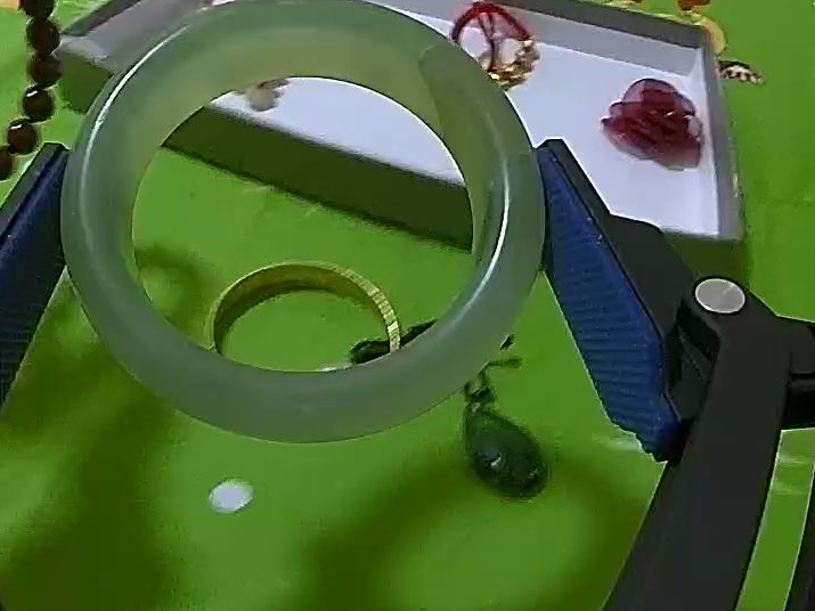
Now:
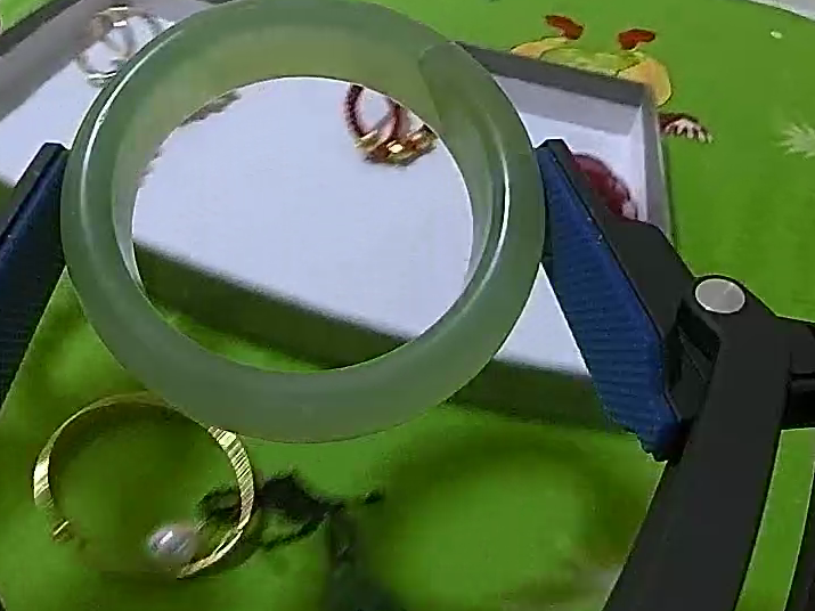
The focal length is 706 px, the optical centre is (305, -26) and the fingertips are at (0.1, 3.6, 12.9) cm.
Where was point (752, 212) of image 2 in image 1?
[799, 143]
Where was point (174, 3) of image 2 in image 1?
out of view
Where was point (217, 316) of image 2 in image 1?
[348, 201]
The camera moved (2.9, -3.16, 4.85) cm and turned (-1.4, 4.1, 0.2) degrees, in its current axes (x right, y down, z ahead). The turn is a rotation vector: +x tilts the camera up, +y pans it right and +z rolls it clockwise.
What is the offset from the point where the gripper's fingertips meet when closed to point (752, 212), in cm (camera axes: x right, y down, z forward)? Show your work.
In image 1: (799, 143)
Lens distortion: too large to triangulate
Depth ≈ 26.6 cm
Right of the camera ≈ 20.8 cm
Down from the camera ≈ 11.1 cm
From the fingertips = (right, down, depth) − fingertips = (20.8, 11.1, 26.6) − (0.1, 3.6, 12.9) = (20.7, 7.5, 13.7) cm
Would closing now pinch that exact spot? no
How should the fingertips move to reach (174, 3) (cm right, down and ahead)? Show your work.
In image 1: out of view, so can't triangulate
Depth ≈ 37.6 cm
Right of the camera = (x − centre x) × depth / focal length = (174 − 305) × 37.6 / 706 = -7.0 cm
Down from the camera = (y − centre y) × depth / focal length = (3 − (-26)) × 37.6 / 706 = 1.5 cm
From the fingertips = (right, down, depth) − fingertips = (-7.0, 1.5, 37.6) − (0.1, 3.6, 12.9) = (-7.1, -2.1, 24.7) cm
Would closing now pinch that exact spot? no
